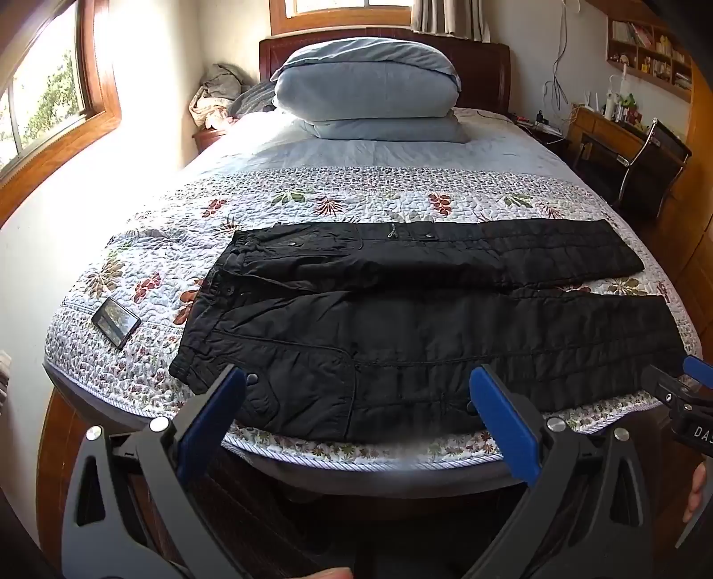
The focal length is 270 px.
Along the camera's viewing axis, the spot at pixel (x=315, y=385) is 30 cm out.
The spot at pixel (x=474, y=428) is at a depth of 27 cm.
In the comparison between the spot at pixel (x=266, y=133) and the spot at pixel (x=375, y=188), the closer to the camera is the spot at pixel (x=375, y=188).
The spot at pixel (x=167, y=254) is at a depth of 50 cm.
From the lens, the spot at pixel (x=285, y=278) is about 40 cm away.
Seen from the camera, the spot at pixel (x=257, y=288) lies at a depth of 40 cm.
